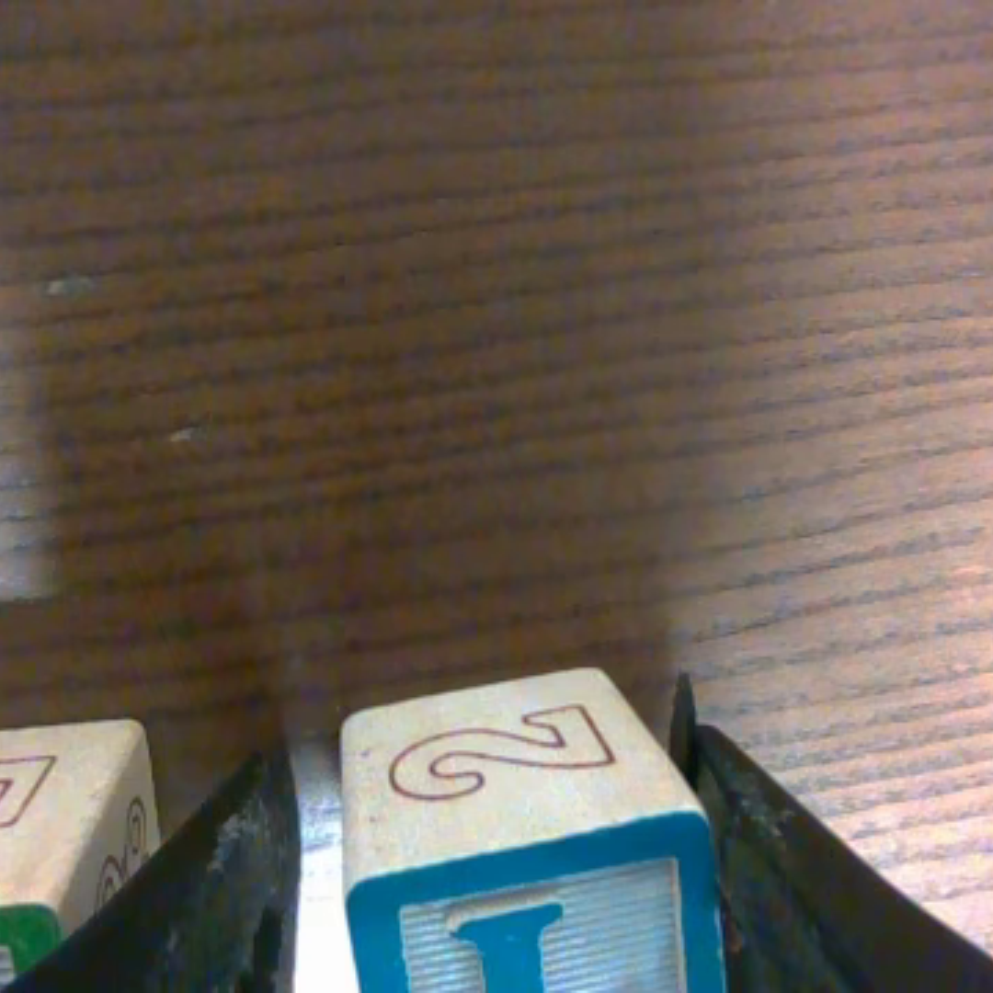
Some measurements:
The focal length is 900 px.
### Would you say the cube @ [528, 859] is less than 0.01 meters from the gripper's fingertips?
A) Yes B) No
B

